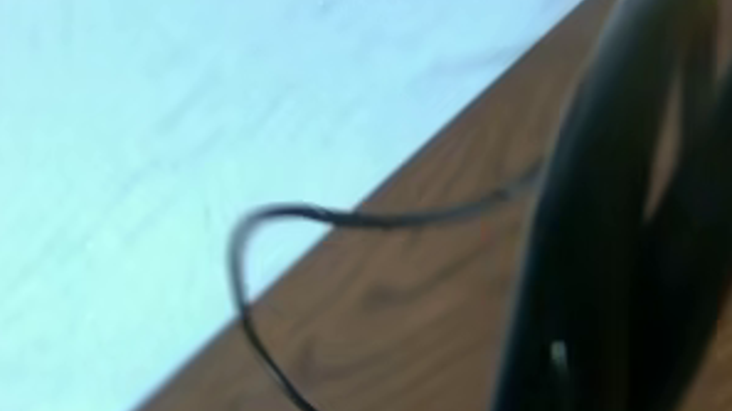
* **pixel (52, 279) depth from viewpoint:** 519 millimeters
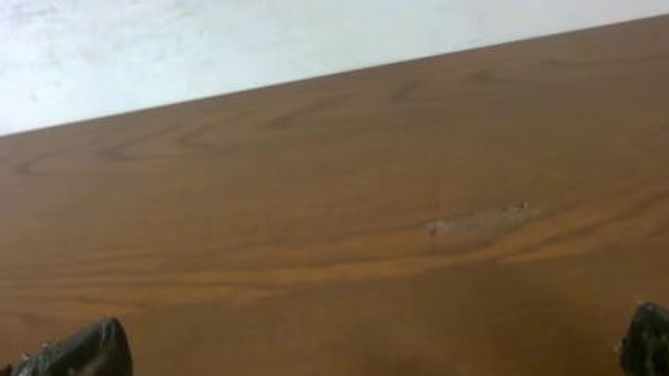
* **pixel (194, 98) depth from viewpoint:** 647 millimeters
